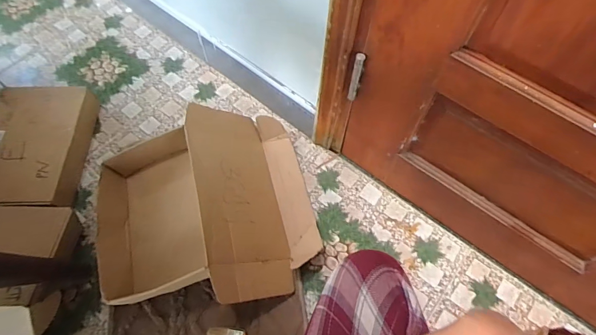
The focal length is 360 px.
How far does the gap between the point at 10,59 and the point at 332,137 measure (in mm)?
959

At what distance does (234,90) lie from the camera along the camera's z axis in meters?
0.97

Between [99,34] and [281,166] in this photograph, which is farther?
[99,34]

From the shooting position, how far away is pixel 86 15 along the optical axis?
1.11 meters

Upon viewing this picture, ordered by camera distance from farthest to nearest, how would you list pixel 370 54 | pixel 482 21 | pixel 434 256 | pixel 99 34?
pixel 99 34 > pixel 434 256 > pixel 370 54 > pixel 482 21

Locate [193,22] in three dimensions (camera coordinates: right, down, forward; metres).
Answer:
(-0.270, -0.373, 0.930)

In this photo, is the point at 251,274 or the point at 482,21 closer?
the point at 482,21

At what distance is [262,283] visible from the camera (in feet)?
2.24

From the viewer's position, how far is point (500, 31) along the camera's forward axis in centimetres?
43.3

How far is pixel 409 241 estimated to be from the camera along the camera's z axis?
78.4 centimetres

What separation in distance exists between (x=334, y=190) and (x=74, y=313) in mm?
580

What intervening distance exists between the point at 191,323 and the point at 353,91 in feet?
1.77

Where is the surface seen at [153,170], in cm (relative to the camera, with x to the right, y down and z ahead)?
(-32.7, 0.7, 81.8)

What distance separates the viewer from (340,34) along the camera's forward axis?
1.904ft

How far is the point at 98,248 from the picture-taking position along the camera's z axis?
0.74 meters

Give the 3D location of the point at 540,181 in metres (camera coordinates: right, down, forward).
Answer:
(0.381, 0.022, 0.568)

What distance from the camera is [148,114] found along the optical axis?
941mm

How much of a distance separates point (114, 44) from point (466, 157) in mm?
987

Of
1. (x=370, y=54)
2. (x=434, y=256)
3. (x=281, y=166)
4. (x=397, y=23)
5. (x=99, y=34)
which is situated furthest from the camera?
(x=99, y=34)

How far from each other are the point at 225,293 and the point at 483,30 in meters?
0.56

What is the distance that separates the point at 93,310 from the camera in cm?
70.7

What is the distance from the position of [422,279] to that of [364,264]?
25.5 centimetres

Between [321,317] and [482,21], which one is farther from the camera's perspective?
[321,317]
